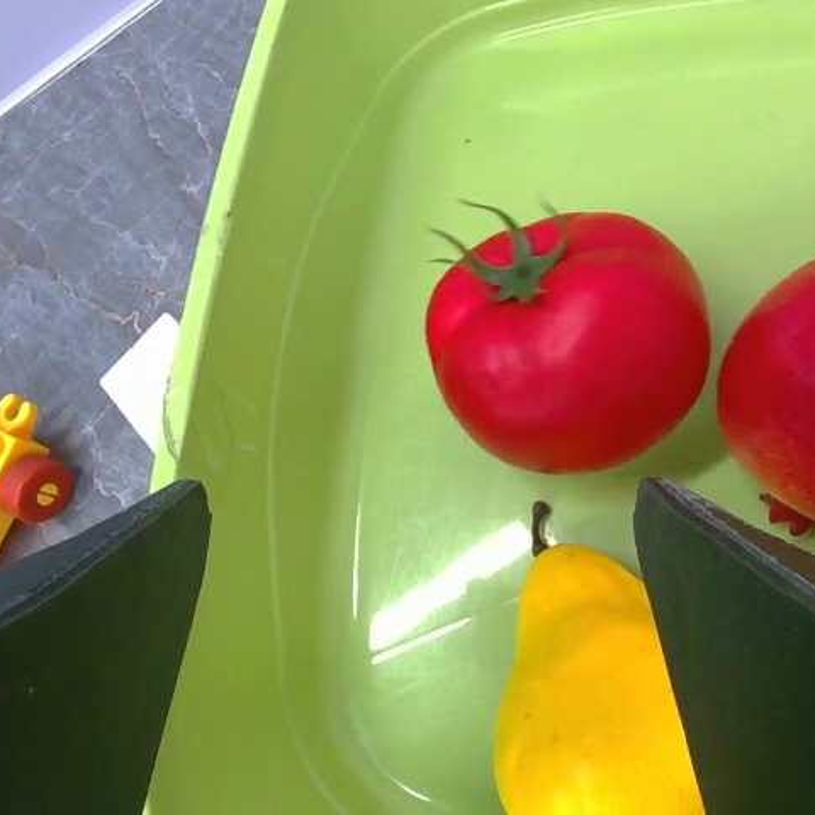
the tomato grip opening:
7.5 centimeters
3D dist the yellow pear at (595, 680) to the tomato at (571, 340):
8.4 centimeters
